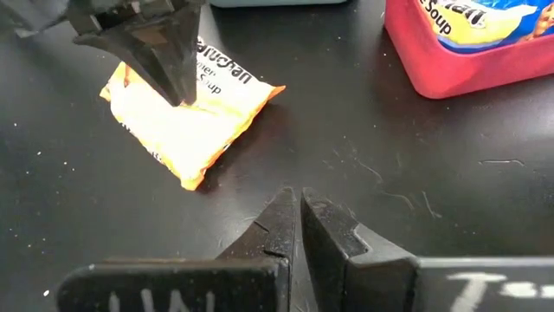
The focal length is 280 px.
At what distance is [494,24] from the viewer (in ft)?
0.553

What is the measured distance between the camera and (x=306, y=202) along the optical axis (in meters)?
0.092

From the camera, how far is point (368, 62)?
0.275 m

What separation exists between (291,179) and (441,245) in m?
0.123

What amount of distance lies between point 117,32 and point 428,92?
24.3 centimetres

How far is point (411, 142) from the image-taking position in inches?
9.42

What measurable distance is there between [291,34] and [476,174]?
0.715 feet

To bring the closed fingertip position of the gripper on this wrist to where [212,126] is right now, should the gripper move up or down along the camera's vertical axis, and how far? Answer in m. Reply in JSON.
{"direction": "up", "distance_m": 0.044}

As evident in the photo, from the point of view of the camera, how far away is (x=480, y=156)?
22.7 centimetres

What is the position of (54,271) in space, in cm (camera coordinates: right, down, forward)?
(-18.8, 9.8, 23.8)

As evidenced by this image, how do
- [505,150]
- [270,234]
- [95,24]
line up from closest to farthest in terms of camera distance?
1. [270,234]
2. [95,24]
3. [505,150]

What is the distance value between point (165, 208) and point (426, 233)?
0.695 ft

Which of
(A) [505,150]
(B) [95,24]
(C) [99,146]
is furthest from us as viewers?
(C) [99,146]

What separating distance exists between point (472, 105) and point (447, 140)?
4.3cm

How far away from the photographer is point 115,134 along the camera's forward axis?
282 millimetres

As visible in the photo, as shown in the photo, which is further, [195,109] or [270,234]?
[195,109]

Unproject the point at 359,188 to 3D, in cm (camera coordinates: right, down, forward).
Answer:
(6.8, 2.6, 23.0)

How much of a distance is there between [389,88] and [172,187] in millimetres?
216

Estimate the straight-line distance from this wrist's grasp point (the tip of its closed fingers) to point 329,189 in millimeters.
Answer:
129

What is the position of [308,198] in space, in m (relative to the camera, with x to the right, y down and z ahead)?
(0.011, 0.014, 0.095)

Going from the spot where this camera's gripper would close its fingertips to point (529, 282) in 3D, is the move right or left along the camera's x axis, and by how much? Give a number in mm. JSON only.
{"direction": "right", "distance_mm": 22}

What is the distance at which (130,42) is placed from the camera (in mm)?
192

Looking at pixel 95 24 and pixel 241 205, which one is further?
pixel 241 205

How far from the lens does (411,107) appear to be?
0.251 metres

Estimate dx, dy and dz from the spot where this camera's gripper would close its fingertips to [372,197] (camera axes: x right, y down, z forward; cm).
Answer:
(6.7, 1.4, 11.7)

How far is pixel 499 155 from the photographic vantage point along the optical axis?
22.5 centimetres
